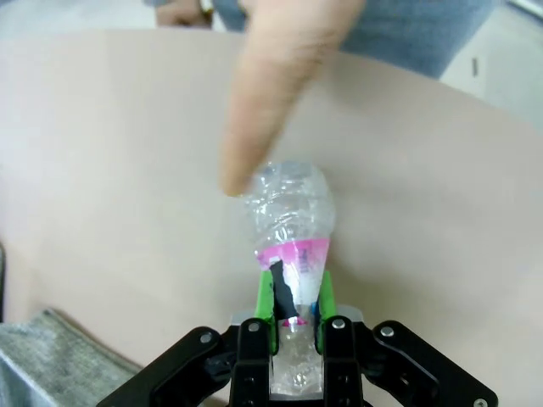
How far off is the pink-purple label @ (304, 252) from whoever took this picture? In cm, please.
11.9 cm
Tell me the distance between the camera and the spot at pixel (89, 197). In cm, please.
22.8 cm
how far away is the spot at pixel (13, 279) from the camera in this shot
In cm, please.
25.0 cm
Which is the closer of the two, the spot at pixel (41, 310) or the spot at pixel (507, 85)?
the spot at pixel (41, 310)
